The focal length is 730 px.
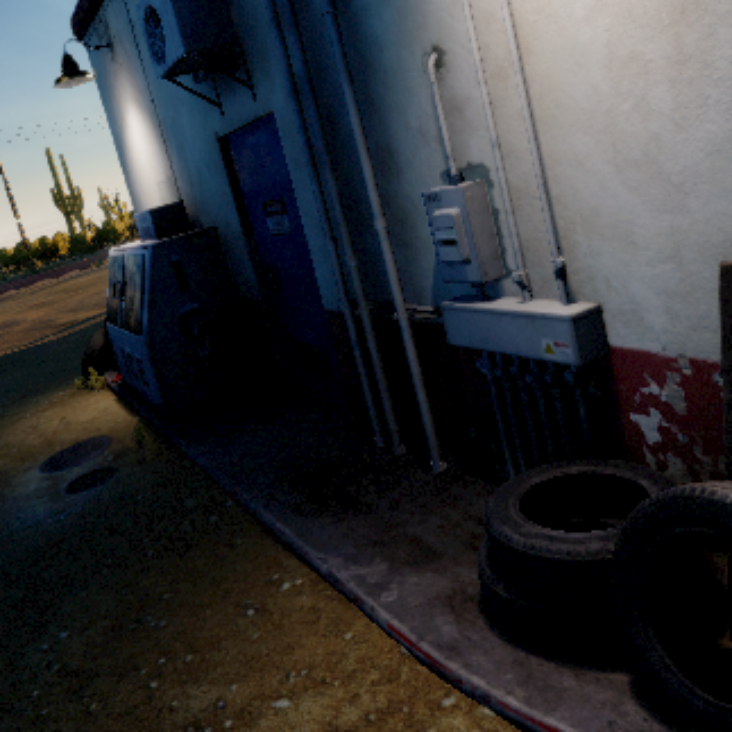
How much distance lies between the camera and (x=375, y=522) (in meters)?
3.76

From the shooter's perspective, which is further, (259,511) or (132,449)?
(132,449)

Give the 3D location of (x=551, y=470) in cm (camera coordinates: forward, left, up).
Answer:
(304, -69, -39)

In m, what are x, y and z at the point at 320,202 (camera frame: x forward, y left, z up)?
(4.23, 0.29, 0.97)

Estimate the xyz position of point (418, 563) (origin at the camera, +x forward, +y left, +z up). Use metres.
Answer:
(3.34, -0.20, -0.85)

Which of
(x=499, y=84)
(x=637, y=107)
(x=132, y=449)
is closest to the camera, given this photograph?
(x=637, y=107)

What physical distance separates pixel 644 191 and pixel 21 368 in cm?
1181

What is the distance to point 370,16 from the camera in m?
3.41

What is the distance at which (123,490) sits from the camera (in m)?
5.14

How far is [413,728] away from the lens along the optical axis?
2.54 meters

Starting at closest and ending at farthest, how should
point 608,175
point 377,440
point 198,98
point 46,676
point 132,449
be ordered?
point 608,175, point 46,676, point 377,440, point 198,98, point 132,449

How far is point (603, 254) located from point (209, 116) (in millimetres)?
3791

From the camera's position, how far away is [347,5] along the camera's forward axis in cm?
352

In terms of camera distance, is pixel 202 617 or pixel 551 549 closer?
pixel 551 549

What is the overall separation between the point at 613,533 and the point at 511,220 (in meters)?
1.25

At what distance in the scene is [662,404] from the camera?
285cm

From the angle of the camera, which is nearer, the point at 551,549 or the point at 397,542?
the point at 551,549

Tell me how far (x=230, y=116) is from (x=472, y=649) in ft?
13.1

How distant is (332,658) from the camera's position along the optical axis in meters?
2.95

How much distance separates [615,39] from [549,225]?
0.70 m

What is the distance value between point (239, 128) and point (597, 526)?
3.62m

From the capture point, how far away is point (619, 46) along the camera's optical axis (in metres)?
2.43

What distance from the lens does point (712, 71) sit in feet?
7.30
